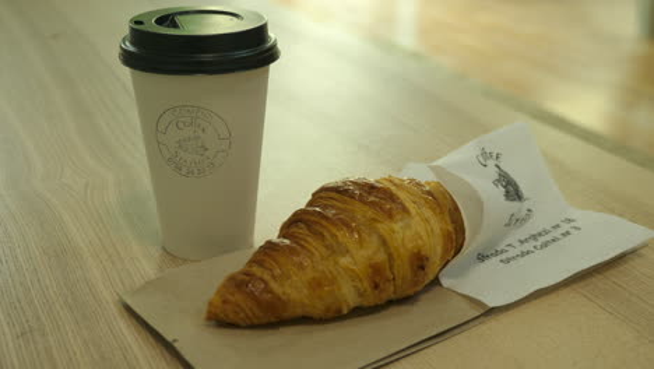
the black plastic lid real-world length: 8.7 cm
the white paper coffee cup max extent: 14.5 cm
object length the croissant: 15.4 cm
